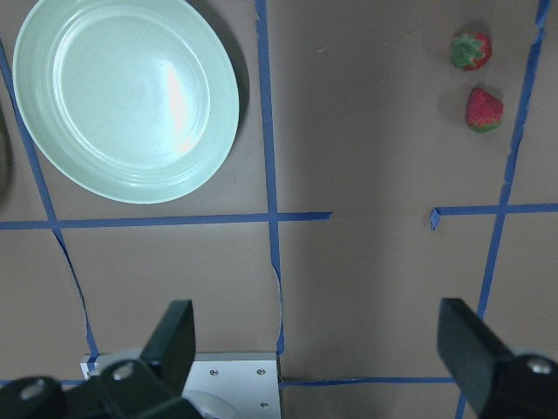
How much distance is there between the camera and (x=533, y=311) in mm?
477

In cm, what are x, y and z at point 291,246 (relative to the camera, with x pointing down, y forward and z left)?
(4.2, 44.7, -0.6)

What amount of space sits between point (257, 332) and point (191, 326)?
37.7 centimetres

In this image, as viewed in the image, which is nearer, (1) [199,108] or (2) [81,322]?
(1) [199,108]

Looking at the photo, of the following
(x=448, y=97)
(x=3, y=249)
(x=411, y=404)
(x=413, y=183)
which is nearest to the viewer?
(x=448, y=97)

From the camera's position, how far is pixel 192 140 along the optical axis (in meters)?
0.389

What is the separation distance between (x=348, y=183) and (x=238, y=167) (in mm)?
112

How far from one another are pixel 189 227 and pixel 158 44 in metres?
0.183

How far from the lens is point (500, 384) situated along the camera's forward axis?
104 millimetres

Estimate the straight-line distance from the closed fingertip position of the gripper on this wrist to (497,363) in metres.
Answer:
0.069

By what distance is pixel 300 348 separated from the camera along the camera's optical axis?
0.511 m

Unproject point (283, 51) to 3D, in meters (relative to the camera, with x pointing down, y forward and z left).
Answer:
(-0.139, 0.360, 0.002)

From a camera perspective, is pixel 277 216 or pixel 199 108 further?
pixel 277 216

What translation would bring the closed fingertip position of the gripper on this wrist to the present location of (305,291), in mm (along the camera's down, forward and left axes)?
(58, 313, -11)

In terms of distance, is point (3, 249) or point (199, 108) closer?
point (199, 108)

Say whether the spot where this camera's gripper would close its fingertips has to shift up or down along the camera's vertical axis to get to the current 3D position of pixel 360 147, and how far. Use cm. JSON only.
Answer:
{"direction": "up", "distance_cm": 9.8}

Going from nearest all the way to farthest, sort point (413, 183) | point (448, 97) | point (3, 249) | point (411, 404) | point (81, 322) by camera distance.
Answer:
point (448, 97) → point (413, 183) → point (3, 249) → point (81, 322) → point (411, 404)

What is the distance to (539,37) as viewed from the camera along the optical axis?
352 millimetres

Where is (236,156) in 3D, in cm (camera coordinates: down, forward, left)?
(-5.1, 40.3, 4.9)

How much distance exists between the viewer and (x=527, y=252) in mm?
443

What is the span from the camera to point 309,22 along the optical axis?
1.147ft

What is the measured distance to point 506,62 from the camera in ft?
1.183

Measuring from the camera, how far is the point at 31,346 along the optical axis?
520 mm

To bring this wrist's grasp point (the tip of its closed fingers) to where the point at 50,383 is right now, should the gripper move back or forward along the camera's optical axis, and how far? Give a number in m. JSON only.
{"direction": "back", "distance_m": 0.065}

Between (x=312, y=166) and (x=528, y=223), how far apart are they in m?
0.238

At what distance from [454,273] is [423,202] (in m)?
0.100

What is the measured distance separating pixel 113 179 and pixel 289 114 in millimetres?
184
